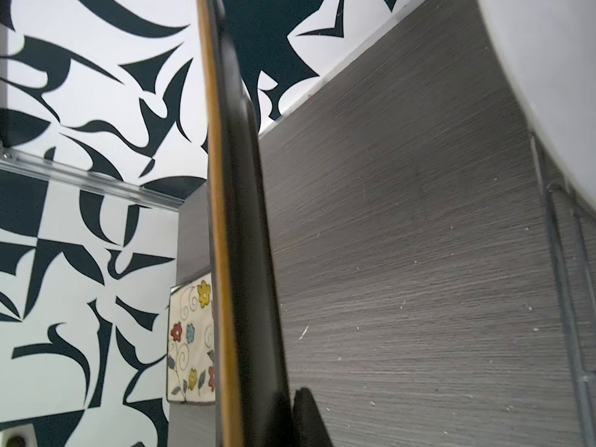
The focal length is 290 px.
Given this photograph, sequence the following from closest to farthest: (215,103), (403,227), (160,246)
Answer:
(215,103)
(403,227)
(160,246)

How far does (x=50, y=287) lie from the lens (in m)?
0.56

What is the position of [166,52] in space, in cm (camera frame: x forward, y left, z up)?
(42.4, 19.7, 23.7)

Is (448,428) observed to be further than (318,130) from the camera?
No

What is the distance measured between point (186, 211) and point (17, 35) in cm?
42.6

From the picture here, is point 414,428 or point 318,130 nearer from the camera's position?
point 414,428

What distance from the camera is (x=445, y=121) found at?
0.31m

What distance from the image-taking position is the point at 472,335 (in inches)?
9.90

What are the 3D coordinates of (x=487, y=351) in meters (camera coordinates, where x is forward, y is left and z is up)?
(0.242, -0.153, -0.098)

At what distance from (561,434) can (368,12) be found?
17.69 inches

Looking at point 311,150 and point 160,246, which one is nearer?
point 311,150

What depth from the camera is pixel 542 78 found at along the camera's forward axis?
0.11m

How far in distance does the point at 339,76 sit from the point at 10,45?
1.528 ft

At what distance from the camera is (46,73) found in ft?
1.40

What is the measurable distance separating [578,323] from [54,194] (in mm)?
862

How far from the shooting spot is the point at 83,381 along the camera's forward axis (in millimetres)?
558

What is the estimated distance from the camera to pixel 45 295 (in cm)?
55.3

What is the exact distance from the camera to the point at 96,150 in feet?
1.95

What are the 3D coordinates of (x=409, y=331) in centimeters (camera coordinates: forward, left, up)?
(28.7, -10.8, -10.0)

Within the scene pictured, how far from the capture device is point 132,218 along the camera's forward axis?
72.6 centimetres

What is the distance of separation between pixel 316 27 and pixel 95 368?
74.0cm

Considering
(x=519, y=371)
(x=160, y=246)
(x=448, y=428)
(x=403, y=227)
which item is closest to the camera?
(x=519, y=371)

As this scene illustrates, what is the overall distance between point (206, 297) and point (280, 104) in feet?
1.18
